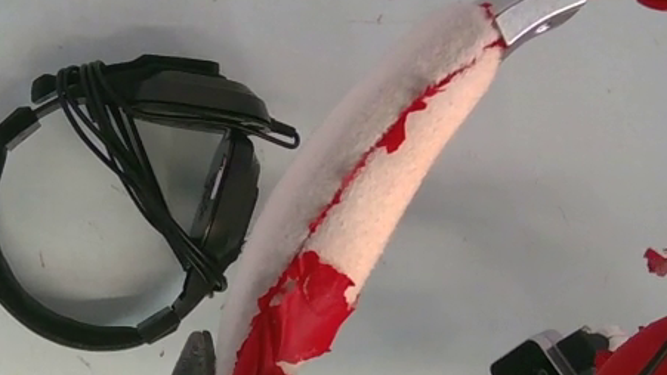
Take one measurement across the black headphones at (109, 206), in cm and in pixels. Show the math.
Actual size ≈ 18.7 cm
Opposite edges: (44, 337), (184, 57)
Apparent size = √((184 − 44)² + (337 − 57)²) = 313 px
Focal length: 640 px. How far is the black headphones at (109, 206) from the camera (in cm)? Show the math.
Distance from the camera = focal length × actual size / apparent size = 640 × 18.7 / 313 = 38.2 cm
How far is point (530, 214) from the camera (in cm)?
52.4
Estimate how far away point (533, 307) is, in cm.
52.5
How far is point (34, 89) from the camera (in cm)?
37.6
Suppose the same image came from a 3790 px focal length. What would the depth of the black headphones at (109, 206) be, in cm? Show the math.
Distance from the camera = focal length × actual size / apparent size = 3790 × 18.7 / 313 = 226.4 cm
